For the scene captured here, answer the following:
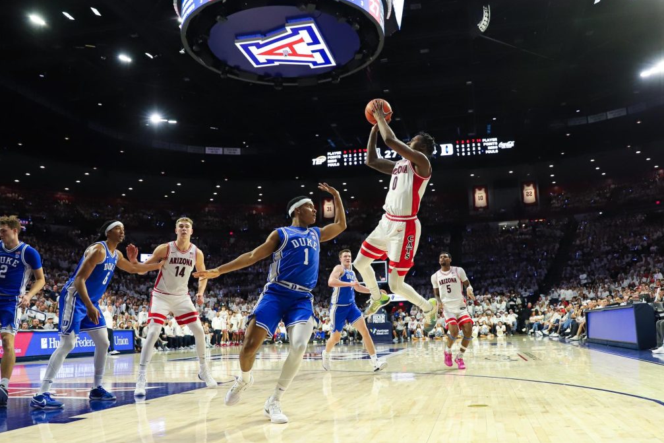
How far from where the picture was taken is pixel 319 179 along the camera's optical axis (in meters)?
35.5

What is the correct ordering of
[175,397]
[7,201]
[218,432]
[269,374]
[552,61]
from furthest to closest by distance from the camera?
[7,201] > [552,61] > [269,374] > [175,397] > [218,432]

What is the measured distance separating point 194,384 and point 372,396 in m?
2.94

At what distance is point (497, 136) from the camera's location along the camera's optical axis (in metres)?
30.3

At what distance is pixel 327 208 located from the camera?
36760mm

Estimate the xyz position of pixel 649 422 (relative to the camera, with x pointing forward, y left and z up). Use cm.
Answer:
(366, -232, -147)

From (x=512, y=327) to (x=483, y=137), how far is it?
11649mm

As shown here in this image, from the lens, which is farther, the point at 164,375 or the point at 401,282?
the point at 164,375

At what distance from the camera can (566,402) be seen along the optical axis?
4741 mm

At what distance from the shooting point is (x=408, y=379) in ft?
23.8

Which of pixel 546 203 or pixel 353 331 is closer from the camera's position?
pixel 353 331

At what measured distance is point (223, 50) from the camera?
38.3 feet

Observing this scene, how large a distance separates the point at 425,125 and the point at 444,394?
84.6ft

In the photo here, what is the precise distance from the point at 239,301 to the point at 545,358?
20.5 metres

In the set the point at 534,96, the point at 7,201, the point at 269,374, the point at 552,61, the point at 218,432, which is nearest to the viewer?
the point at 218,432

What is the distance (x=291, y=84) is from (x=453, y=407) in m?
10.4

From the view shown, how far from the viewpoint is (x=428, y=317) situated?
739cm

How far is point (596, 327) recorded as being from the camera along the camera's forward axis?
1487 cm

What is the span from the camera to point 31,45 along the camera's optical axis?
64.2 feet

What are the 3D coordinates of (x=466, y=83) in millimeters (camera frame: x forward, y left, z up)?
(23115, -6144, 6288)

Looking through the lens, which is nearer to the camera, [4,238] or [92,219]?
[4,238]

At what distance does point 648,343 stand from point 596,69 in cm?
1634

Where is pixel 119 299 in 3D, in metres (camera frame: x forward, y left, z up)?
(24.64, 9.99, -3.66)
